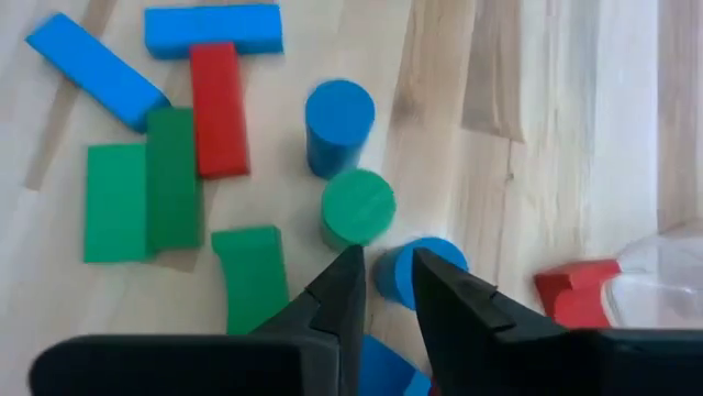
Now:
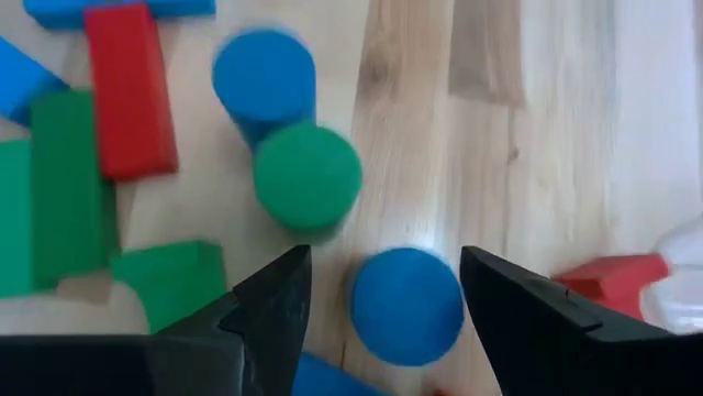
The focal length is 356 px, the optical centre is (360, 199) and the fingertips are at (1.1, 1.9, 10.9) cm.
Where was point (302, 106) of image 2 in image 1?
[363, 136]
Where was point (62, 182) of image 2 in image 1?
[169, 177]
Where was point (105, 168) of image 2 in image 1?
[201, 170]
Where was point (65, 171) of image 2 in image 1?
[171, 169]
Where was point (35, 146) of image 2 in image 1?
[150, 150]
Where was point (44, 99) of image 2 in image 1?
[157, 114]
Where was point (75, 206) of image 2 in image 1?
[178, 196]
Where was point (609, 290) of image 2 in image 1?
[574, 284]
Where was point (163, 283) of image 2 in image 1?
[245, 257]
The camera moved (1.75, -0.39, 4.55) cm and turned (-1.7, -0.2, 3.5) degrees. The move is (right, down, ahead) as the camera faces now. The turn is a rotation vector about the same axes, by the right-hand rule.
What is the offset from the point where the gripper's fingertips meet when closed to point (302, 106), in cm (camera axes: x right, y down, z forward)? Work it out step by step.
In image 1: (363, 136)
Lens distortion: small
With the camera's turn undone = (363, 136) rotated by (1.7, 0.2, -3.5) degrees = (360, 125)
Parallax in x = 360 - 302 = 58 px
Pixels from centre = 360 - 360 = 0 px
Depth = (focal length * move right - pixels from centre * move ahead) / parallax = (356 * 1.75 - 0 * 4.55) / 58 = (623 - 0) / 58 = 623 / 58 = 10.7 cm
Right of the camera = (x - centre x) * depth / focal length = (302 - 360) * 10.7 / 356 = -1.7 cm
Down from the camera = (y - centre y) * depth / focal length = (106 - 199) * 10.7 / 356 = -2.8 cm
From the fingertips = (right, down, depth) - fingertips = (-1.7, -2.8, 10.7) - (1.1, 1.9, 10.9) = (-2.8, -4.7, -0.2) cm
Would the fingertips close on that exact spot? no
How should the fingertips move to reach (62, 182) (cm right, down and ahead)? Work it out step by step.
In image 1: (169, 177)
Lens distortion: small
With the camera's turn undone = (169, 177) rotated by (1.7, 0.2, -3.5) degrees = (169, 178)
Parallax in x = 169 - 62 = 107 px
Pixels from centre = 169 - 360 = -191 px
Depth = (focal length * move right - pixels from centre * move ahead) / parallax = (356 * 1.75 - (-191) * 4.55) / 107 = (623 - (-869.05)) / 107 = 1492.05 / 107 = 13.9 cm
Right of the camera ≈ -11.9 cm
Down from the camera ≈ -0.7 cm
From the fingertips = (right, down, depth) - fingertips = (-11.9, -0.7, 13.9) - (1.1, 1.9, 10.9) = (-13.0, -2.6, 3.0) cm
Would the fingertips close on that exact spot? no
